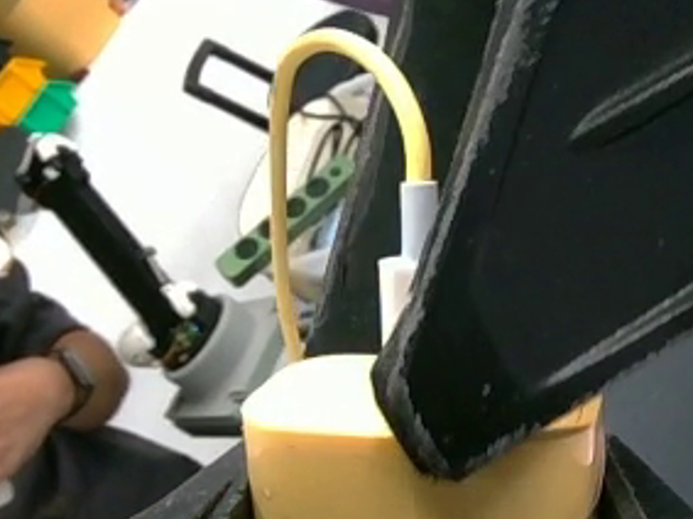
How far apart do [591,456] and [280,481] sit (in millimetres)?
35

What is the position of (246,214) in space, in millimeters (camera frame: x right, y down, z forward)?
(-144, -65, 1468)

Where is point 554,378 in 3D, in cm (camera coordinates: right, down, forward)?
(2.1, 1.2, 9.4)

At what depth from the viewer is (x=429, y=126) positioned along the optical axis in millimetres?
160

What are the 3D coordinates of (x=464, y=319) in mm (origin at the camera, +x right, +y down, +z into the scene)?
(12, 6, 93)

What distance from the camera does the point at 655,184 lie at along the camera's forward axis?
0.096m

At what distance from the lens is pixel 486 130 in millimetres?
93

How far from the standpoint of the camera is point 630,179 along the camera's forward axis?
0.315 feet

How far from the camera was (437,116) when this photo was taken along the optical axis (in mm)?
161

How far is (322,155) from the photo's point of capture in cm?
147.1

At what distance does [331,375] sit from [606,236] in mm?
41

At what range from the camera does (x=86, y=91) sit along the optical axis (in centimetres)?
229.5

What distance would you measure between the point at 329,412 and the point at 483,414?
22 mm

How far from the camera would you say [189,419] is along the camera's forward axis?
103.0cm

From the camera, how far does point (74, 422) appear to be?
3.199 ft
